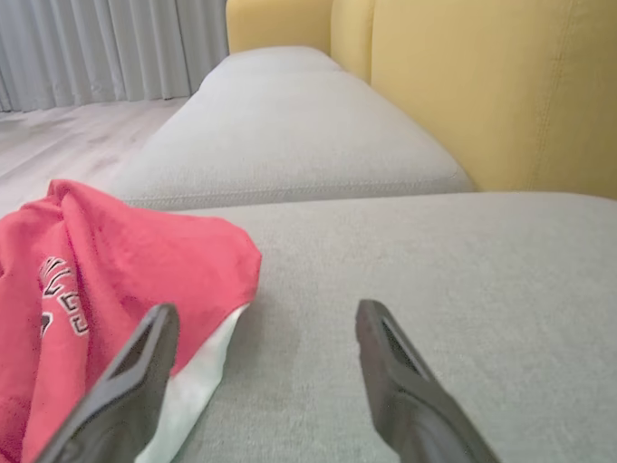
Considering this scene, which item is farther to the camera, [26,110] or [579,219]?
[26,110]

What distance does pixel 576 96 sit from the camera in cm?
56.9

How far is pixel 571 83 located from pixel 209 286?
531mm

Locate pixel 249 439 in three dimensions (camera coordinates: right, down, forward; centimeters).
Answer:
(-2.7, 9.6, 19.5)

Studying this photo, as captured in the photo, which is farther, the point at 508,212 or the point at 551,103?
the point at 551,103

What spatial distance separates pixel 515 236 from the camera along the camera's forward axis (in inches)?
14.80

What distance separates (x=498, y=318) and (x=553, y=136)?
0.406 m

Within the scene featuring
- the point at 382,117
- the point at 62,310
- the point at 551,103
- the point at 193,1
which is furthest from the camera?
the point at 193,1

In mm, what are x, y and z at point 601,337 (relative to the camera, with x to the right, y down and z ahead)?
(164, 60, 260)

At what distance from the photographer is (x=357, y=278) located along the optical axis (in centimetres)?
31.2

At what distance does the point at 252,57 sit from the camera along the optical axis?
2.250 m

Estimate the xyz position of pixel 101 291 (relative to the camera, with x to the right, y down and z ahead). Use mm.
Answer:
(-102, 29, 208)

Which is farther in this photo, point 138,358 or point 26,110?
point 26,110

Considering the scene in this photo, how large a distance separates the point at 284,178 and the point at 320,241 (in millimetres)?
288

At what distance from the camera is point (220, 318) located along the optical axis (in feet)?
0.700

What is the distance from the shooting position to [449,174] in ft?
2.204

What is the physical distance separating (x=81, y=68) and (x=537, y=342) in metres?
4.132

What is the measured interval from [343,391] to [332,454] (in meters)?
0.036

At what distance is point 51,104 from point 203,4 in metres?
1.527

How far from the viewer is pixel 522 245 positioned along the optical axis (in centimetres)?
36.3

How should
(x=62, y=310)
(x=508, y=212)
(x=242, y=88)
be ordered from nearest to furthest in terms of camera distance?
1. (x=62, y=310)
2. (x=508, y=212)
3. (x=242, y=88)

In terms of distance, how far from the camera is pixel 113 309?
0.675ft

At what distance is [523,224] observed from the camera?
401 mm
